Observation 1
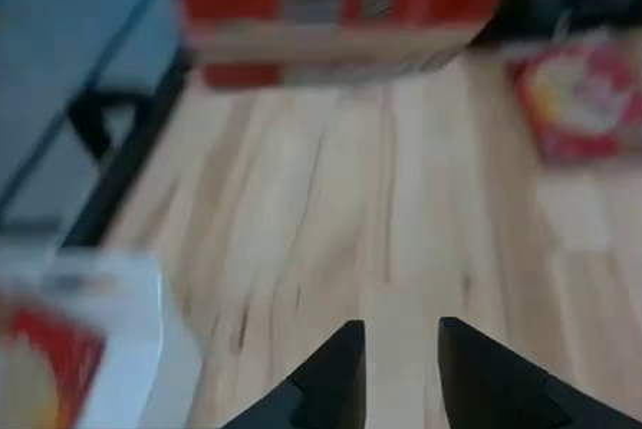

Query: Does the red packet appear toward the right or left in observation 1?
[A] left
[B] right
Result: B
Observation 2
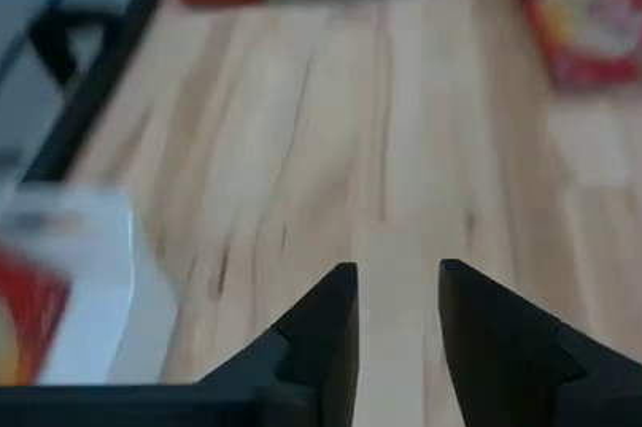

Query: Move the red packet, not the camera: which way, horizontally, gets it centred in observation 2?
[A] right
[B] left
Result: B
